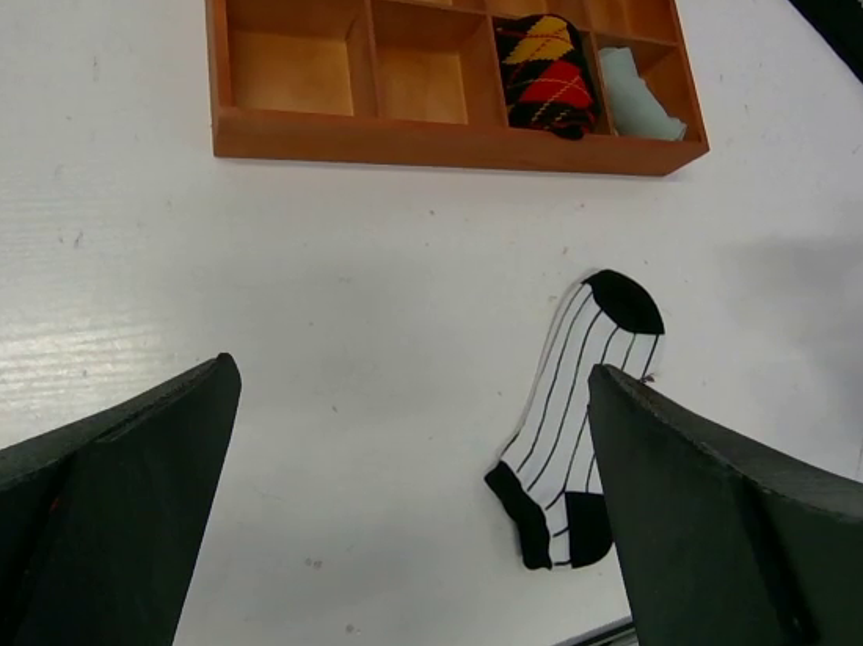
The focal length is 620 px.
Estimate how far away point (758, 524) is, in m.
0.071
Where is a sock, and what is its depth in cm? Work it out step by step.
Location: (543, 479)
Edges: (534, 567), (609, 271)
Size in pixels = √((609 − 534)² + (567 − 271)²) = 305 px
True size ≈ 20.0 cm
Distance from the camera = focal length × true size ÷ size in pixels = 620 × 20.0 ÷ 305 = 40.7 cm
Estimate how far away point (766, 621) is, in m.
0.069
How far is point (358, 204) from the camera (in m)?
0.387
